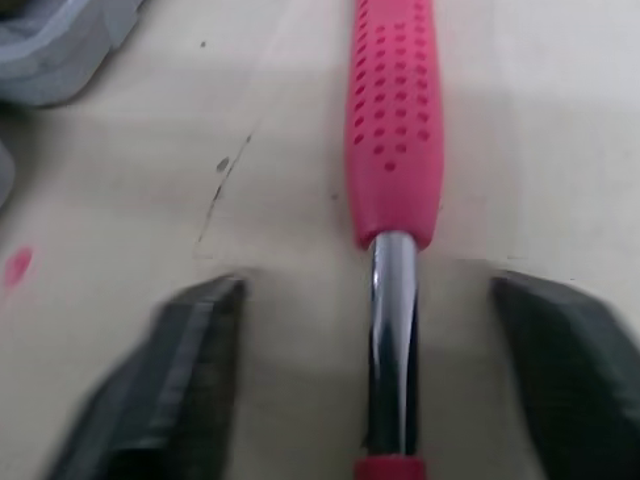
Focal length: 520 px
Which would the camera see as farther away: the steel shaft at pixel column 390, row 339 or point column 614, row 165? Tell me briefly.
Point column 614, row 165 lies farther out.

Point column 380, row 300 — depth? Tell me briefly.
0.095 metres, roughly.

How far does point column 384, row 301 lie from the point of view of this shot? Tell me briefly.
Around 0.095 metres.

